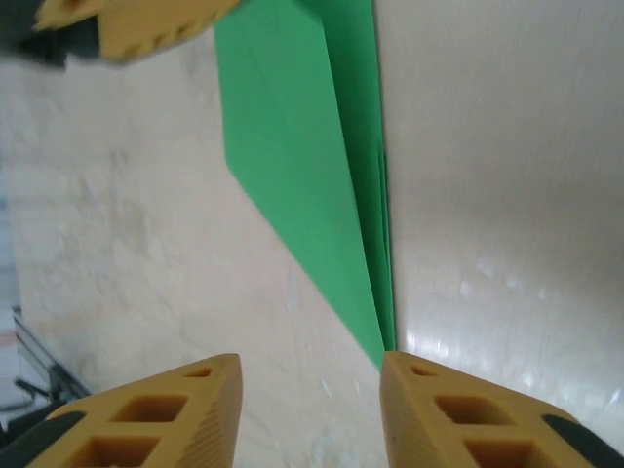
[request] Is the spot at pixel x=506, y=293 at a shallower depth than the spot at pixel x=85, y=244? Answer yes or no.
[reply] yes
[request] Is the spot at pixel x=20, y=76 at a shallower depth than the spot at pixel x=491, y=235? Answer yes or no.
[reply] no
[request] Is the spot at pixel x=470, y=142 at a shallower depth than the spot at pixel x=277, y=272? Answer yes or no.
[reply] yes
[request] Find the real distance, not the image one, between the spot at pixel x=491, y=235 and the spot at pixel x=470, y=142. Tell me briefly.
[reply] Around 31 mm.
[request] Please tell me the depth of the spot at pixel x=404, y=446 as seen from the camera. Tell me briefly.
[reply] 74 mm from the camera.
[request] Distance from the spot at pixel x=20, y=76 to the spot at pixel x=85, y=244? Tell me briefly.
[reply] Approximately 236 mm.
